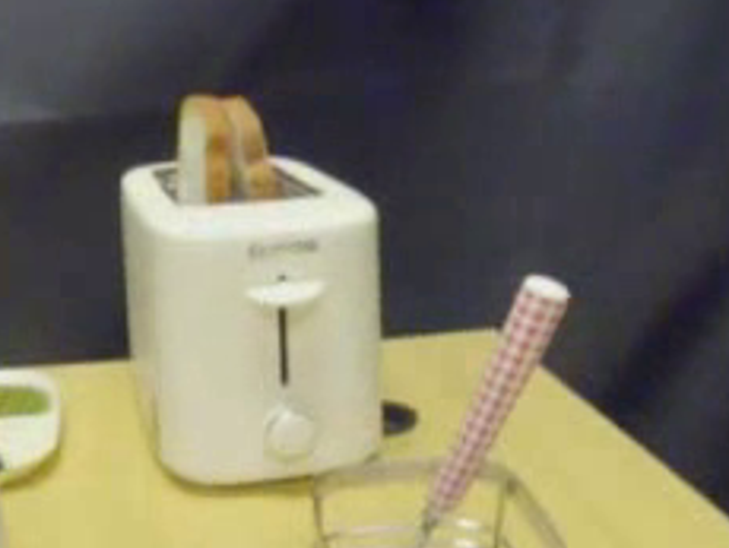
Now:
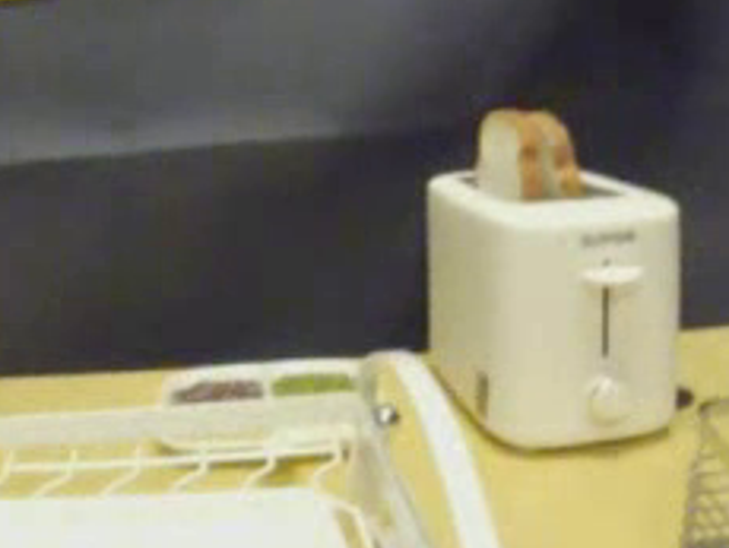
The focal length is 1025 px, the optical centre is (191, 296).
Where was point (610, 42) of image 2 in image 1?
[362, 15]
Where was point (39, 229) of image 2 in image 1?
out of view
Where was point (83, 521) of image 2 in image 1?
out of view
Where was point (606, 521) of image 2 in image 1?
out of view
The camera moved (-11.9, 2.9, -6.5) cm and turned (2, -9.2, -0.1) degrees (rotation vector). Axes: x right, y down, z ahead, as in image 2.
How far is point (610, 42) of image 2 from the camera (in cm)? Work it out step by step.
In image 1: (362, 15)
Lens distortion: too large to triangulate
Depth ~ 86.9 cm
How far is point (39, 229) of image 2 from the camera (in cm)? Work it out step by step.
In image 1: out of view, so can't triangulate
Depth ~ 90.6 cm
